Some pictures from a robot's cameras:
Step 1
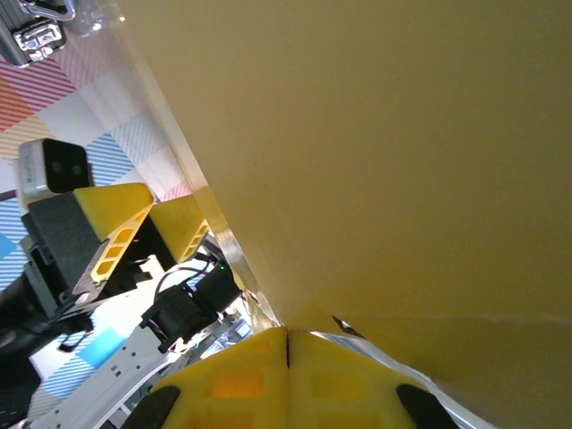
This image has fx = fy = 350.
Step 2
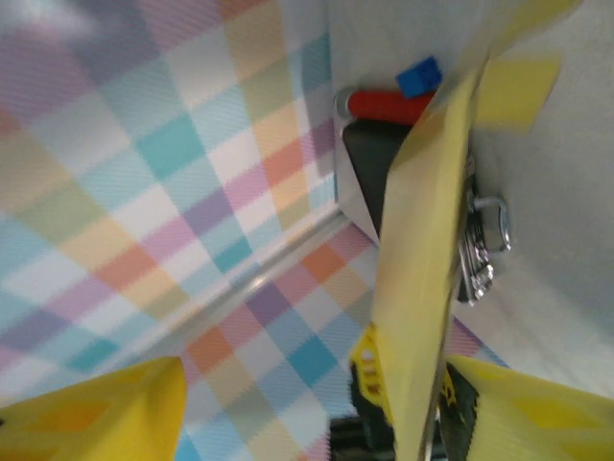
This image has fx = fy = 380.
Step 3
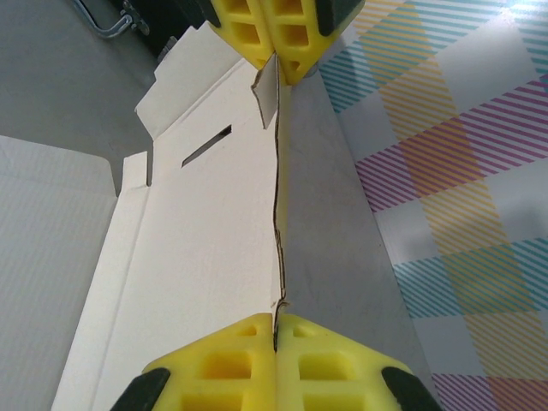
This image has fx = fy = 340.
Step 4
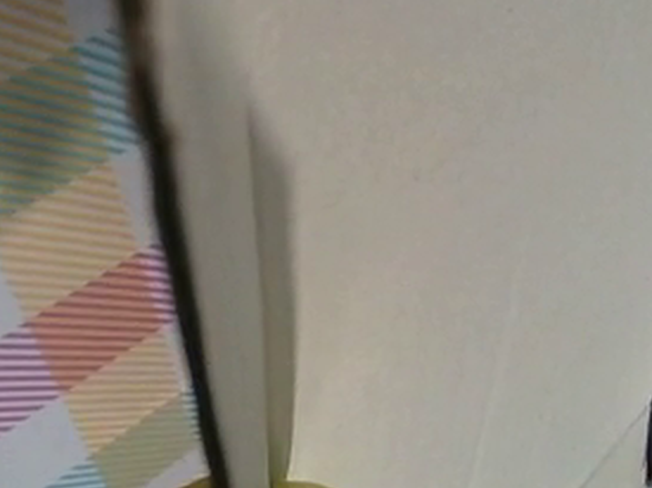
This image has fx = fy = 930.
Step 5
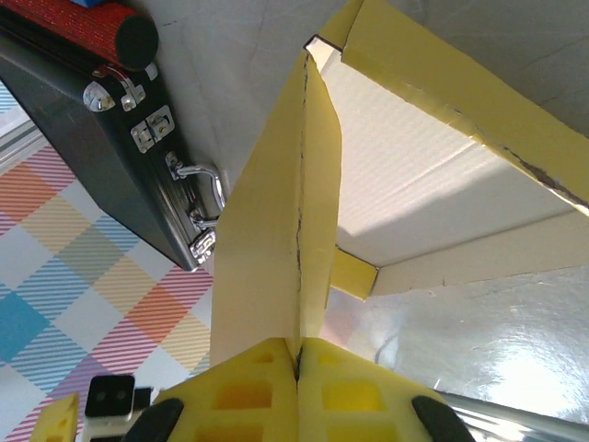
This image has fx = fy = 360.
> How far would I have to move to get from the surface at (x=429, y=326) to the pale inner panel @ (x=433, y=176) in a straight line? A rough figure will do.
0.20 m
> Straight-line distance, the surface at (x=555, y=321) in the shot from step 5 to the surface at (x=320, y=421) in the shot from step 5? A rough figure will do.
0.24 m
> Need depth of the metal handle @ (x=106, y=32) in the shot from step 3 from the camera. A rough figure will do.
0.33 m
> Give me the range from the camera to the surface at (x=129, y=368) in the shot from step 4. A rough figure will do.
0.69 m
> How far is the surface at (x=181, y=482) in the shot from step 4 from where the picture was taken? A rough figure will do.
0.84 m
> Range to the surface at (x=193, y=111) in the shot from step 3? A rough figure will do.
0.21 m
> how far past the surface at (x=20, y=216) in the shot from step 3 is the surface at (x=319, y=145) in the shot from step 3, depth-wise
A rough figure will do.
0.26 m
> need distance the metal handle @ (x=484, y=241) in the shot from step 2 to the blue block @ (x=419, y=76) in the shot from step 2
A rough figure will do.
0.27 m
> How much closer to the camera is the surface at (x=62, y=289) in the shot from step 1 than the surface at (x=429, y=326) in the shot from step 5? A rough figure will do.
0.12 m
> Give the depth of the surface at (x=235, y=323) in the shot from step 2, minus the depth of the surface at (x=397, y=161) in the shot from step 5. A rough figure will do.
0.73 m
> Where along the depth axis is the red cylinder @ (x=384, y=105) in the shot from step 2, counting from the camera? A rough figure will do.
0.52 m
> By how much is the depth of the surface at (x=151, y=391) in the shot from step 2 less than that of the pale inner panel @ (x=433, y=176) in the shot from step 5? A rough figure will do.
0.11 m
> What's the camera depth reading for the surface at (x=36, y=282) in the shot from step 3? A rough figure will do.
0.24 m
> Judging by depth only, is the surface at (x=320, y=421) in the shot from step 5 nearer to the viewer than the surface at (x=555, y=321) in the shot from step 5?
yes
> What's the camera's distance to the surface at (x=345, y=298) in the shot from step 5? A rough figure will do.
0.40 m
